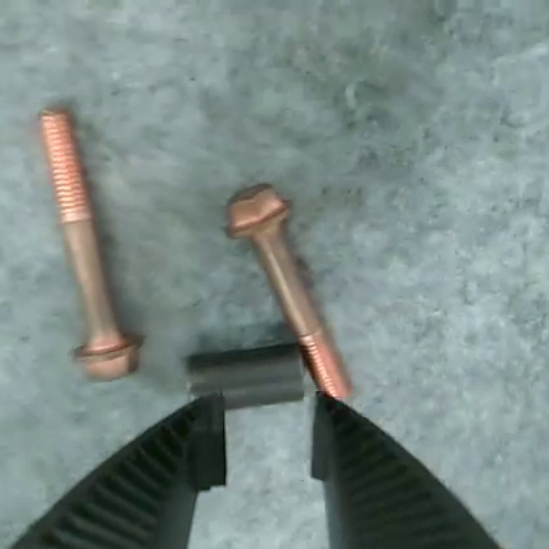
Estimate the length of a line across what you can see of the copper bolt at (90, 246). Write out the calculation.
Physical size ≈ 7.0 cm
Opposite edges: (72, 127), (110, 378)
Size in the image = √((110 − 72)² + (378 − 127)²) = 254 px
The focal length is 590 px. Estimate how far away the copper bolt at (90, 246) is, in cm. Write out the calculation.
Depth = focal length × physical size ÷ size in the image = 590 × 7.0 ÷ 254 = 16.3 cm
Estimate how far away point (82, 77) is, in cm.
16.0
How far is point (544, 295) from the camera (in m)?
0.194
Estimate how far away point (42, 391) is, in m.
0.183
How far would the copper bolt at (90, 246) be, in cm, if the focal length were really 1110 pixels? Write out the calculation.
Depth = focal length × physical size ÷ size in the image = 1110 × 7.0 ÷ 254 = 30.6 cm
